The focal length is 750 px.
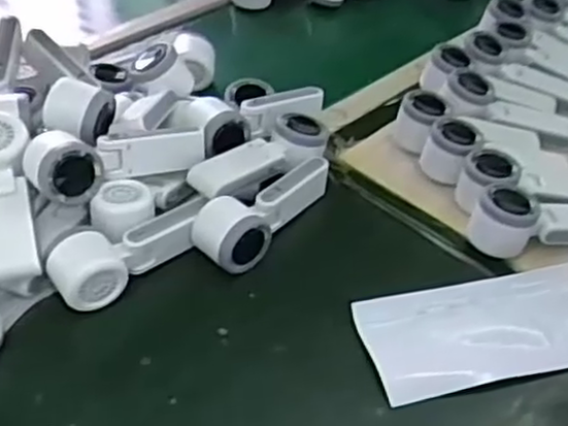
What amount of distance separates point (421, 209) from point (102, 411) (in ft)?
1.294

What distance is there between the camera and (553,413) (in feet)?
1.930

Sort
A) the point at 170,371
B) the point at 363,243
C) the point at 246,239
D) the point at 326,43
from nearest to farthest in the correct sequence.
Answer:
the point at 170,371, the point at 246,239, the point at 363,243, the point at 326,43

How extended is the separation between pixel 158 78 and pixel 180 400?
0.374 m

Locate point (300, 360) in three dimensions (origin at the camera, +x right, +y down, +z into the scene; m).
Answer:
(0.014, 0.123, 0.625)

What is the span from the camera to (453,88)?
857 mm

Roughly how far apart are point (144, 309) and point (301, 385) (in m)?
0.162

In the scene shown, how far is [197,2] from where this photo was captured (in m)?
1.138

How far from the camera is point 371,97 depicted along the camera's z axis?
0.921 m

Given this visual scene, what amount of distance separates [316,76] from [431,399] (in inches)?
28.32

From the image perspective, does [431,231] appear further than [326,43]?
No

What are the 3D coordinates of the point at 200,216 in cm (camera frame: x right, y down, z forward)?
(-7.7, 0.3, 69.5)

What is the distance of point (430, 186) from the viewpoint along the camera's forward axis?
80.1 cm

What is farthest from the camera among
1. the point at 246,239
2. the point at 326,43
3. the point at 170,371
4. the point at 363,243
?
the point at 326,43

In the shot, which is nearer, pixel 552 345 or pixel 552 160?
pixel 552 345

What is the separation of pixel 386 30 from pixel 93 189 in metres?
0.614

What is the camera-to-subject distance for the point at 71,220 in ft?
2.350

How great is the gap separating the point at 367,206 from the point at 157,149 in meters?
0.229

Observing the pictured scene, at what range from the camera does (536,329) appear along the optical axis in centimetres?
67.1

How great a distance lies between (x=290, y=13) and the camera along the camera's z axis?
1172mm

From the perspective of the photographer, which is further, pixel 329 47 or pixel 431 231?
pixel 329 47

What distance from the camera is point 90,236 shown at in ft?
2.202

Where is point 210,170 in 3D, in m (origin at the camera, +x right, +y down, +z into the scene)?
(-0.070, -0.041, 0.723)
